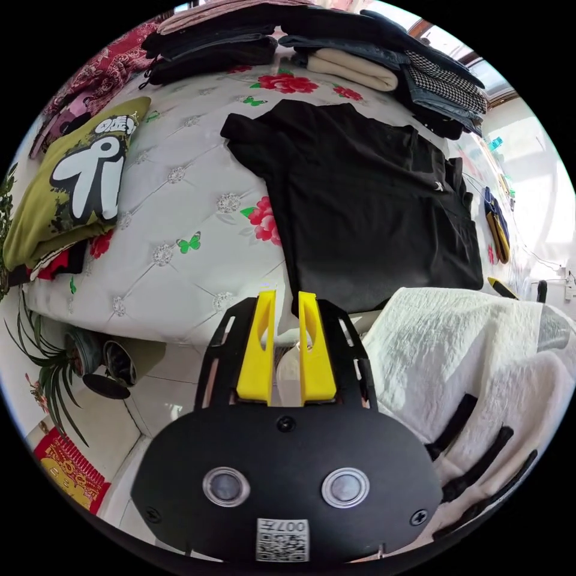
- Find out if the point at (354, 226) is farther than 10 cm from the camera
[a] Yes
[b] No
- [a] Yes
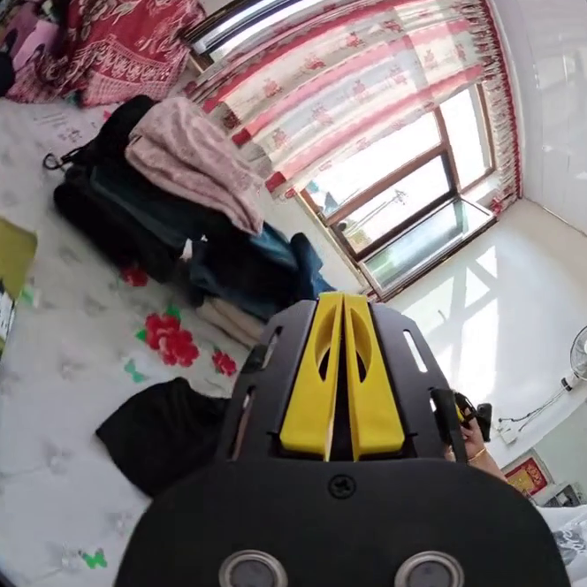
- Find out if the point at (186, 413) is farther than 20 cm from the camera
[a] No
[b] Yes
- [b] Yes
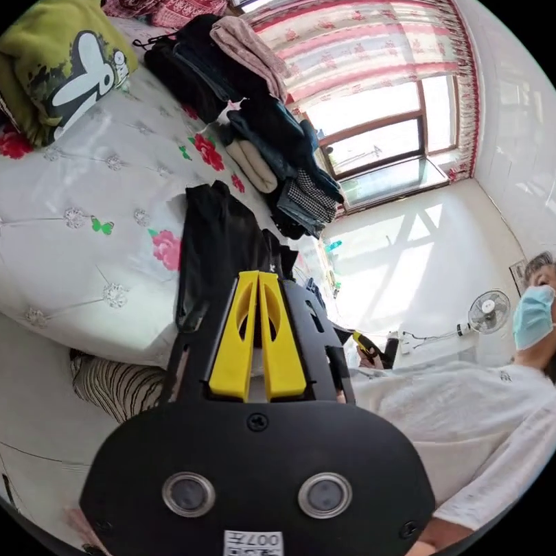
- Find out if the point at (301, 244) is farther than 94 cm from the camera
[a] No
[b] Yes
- [b] Yes
